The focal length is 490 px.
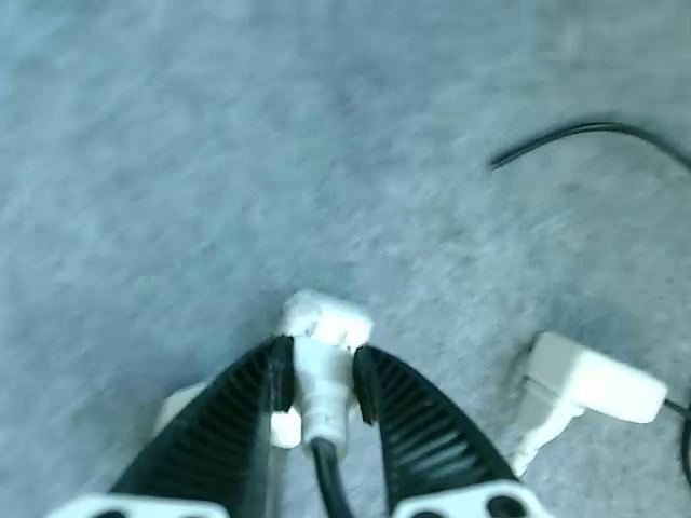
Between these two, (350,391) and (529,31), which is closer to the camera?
(350,391)

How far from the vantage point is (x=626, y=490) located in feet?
0.790

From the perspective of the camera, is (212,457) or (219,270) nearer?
(212,457)

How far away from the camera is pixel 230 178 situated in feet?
0.604

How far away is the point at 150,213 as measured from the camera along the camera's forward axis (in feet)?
0.590

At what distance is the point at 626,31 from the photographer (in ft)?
0.698

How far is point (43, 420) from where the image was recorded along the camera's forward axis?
7.10 inches

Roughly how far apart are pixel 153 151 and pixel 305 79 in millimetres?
62

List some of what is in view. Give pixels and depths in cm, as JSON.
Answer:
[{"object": "grey carpet", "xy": [163, 162], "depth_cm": 17.9}]

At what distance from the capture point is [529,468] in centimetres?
22.7

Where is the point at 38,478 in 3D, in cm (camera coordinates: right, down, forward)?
(-12.1, 8.2, 18.2)

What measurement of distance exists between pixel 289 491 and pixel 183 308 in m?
0.089

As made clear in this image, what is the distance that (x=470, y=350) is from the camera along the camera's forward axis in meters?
0.213

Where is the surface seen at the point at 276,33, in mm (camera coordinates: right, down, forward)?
(-31, -84, 181)

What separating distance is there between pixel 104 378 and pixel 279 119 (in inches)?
4.63

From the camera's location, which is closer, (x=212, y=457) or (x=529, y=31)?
(x=212, y=457)

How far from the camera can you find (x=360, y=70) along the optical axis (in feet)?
0.621

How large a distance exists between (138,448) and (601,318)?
206 millimetres
